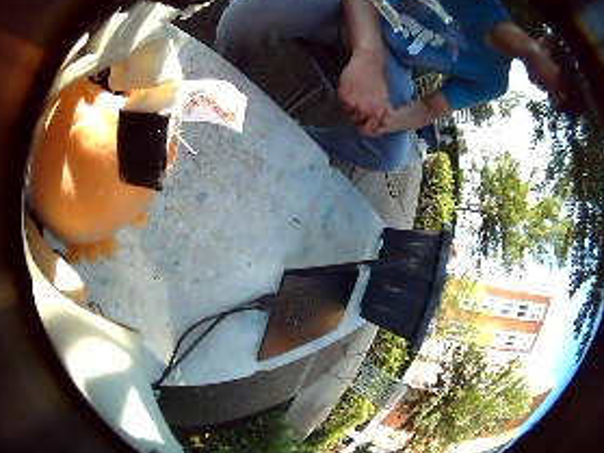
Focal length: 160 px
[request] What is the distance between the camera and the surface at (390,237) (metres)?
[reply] 0.645 metres
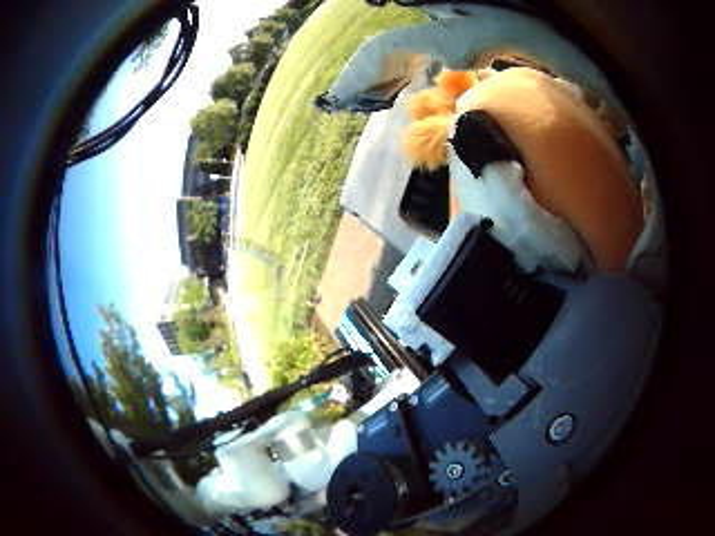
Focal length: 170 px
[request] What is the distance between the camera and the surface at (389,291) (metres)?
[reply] 1.300 metres
